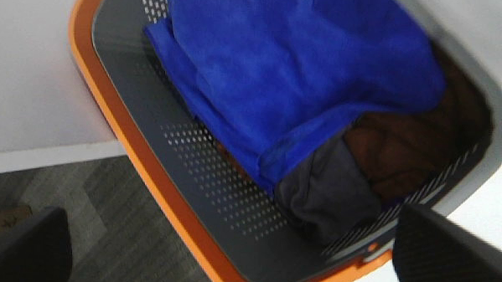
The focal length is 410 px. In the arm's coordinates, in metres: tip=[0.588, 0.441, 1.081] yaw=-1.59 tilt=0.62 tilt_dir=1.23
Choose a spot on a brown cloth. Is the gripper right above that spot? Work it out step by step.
Brown cloth: at (410, 144)
Spot straight below the gripper: (420, 114)
Error right in the picture ≈ -0.003 m
Error up in the picture ≈ -0.026 m
Picture right, in the arm's axes = (cos(yaw), sin(yaw)) = (cos(-1.59), sin(-1.59)) = (-0.019, -1.000)
Picture up, in the arm's axes = (-sin(yaw), cos(yaw)) = (1.000, -0.019)
Move = error right × picture right + error up × picture up = -0.003 × (-0.019, -1.000) + (-0.026) × (1.000, -0.019) = (-0.026, 0.003) m
Target = tip + move = (0.588, 0.441) + (-0.026, 0.003) = (0.562, 0.444) m
Length of the move = √((-0.026)² + 0.003²) = 0.026 m
Lined up (within 0.02 m)? 0.026 ≥ 0.02, so no
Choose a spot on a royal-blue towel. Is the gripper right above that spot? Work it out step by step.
Royal-blue towel: at (292, 53)
Spot straight below the gripper: (420, 114)
Error right in the picture ≈ -0.114 m
Error up in the picture ≈ 0.053 m
Picture right, in the arm's axes = (cos(yaw), sin(yaw)) = (cos(-1.59), sin(-1.59)) = (-0.019, -1.000)
Picture up, in the arm's axes = (-sin(yaw), cos(yaw)) = (1.000, -0.019)
Move = error right × picture right + error up × picture up = -0.114 × (-0.019, -1.000) + 0.053 × (1.000, -0.019) = (0.055, 0.113) m
Target = tip + move = (0.588, 0.441) + (0.055, 0.113) = (0.643, 0.554) m
Length of the move = √(0.055² + 0.113²) = 0.126 m
Lined up (within 0.02 m)? 0.126 ≥ 0.02, so no
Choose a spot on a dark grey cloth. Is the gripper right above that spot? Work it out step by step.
Dark grey cloth: at (326, 196)
Spot straight below the gripper: (420, 114)
Error right in the picture ≈ -0.068 m
Error up in the picture ≈ -0.081 m
Picture right, in the arm's axes = (cos(yaw), sin(yaw)) = (cos(-1.59), sin(-1.59)) = (-0.019, -1.000)
Picture up, in the arm's axes = (-sin(yaw), cos(yaw)) = (1.000, -0.019)
Move = error right × picture right + error up × picture up = -0.068 × (-0.019, -1.000) + (-0.081) × (1.000, -0.019) = (-0.080, 0.070) m
Target = tip + move = (0.588, 0.441) + (-0.080, 0.070) = (0.508, 0.511) m
Length of the move = √((-0.080)² + 0.070²) = 0.106 m
Lined up (within 0.02 m)? 0.106 ≥ 0.02, so no
